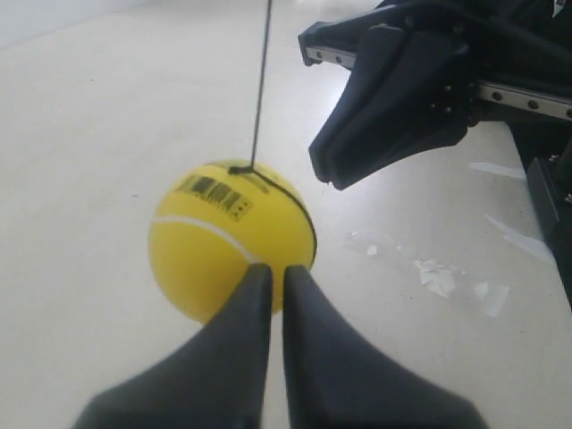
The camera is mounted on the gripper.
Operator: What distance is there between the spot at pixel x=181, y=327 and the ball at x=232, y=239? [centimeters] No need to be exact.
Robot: They're about 17 cm apart.
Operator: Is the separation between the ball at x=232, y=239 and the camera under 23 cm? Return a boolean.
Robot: true
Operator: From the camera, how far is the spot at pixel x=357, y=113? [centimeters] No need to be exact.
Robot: That's 17 cm.
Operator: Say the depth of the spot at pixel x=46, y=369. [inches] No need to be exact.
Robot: I'd say 10 in.
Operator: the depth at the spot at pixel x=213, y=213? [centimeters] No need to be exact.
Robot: Its depth is about 13 cm.
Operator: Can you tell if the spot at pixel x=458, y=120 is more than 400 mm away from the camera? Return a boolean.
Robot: false
